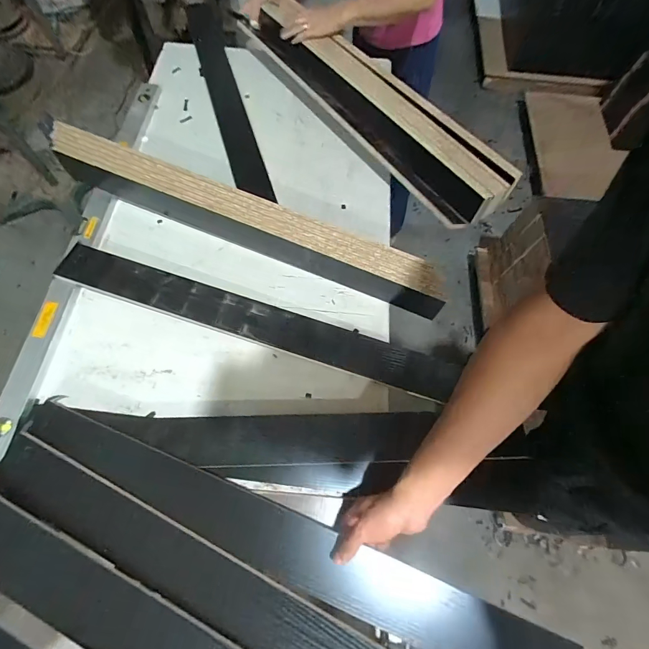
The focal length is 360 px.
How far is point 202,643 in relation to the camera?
0.48 meters

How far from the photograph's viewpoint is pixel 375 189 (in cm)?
92.0

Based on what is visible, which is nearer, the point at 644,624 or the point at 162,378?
the point at 162,378

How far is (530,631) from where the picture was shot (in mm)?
494

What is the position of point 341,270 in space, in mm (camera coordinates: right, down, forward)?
(35, -113, 761)

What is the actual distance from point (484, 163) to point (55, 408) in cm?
101.4

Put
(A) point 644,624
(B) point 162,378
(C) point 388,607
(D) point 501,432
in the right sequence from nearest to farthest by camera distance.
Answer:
(D) point 501,432, (C) point 388,607, (B) point 162,378, (A) point 644,624

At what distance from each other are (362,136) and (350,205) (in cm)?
17.7

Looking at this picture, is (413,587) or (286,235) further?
(286,235)

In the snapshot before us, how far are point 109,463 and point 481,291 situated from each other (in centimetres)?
151.7

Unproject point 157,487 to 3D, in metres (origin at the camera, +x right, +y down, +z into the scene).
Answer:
(-0.257, 0.252, 0.561)

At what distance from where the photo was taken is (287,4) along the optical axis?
101.3cm

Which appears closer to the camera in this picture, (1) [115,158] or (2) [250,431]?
(2) [250,431]

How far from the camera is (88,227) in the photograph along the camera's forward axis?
0.80 meters

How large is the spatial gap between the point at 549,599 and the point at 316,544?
1.22m

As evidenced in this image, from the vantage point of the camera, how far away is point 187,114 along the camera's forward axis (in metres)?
1.00

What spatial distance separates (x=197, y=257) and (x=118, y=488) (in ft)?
1.58

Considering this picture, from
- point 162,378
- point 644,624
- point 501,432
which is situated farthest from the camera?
point 644,624

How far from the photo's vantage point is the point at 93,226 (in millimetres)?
807

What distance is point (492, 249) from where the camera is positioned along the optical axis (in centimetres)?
139.8

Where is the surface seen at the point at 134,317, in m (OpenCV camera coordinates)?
(-0.397, -0.014, 0.757)

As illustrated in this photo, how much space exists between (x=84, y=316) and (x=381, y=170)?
0.74 meters

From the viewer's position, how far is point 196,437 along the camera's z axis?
65.2 centimetres
